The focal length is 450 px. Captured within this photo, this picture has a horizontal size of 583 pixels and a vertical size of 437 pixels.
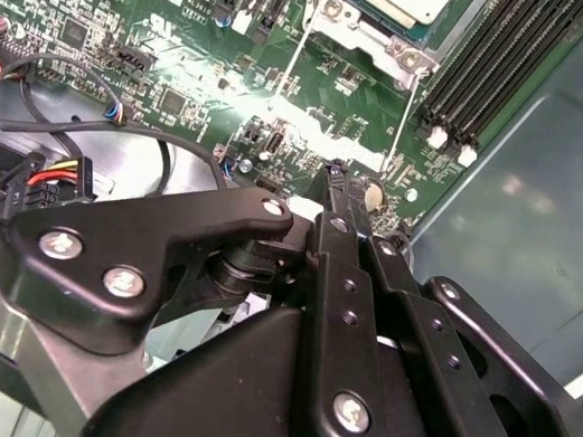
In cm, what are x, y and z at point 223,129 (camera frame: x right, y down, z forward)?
(-3.8, -5.1, 25.1)

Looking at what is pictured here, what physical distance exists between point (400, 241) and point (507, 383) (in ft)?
0.578

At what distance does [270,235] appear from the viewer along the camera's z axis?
11.2 centimetres

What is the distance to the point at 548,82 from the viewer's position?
223 millimetres

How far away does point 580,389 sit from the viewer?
0.132 m

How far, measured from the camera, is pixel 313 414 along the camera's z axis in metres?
0.062

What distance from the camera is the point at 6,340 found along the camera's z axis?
0.073 m

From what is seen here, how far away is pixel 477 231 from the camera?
0.226 meters

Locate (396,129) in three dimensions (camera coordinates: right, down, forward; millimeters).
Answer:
(59, -50, 245)

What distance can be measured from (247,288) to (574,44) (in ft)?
0.694

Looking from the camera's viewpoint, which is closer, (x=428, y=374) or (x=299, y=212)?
(x=428, y=374)

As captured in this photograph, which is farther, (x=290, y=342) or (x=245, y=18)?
(x=245, y=18)

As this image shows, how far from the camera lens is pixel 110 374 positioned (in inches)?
2.67

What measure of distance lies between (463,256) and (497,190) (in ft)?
0.126

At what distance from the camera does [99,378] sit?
0.218 ft

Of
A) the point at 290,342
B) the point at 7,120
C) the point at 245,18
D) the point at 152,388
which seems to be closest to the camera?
the point at 152,388

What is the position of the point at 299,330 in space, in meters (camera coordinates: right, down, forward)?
(0.002, 0.022, 0.086)

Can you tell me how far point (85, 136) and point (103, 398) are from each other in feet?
0.798

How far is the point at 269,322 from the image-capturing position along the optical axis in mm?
85

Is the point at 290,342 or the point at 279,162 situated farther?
the point at 279,162

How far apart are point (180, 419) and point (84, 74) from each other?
0.228 metres

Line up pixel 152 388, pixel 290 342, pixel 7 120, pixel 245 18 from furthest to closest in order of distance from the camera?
pixel 7 120 → pixel 245 18 → pixel 290 342 → pixel 152 388
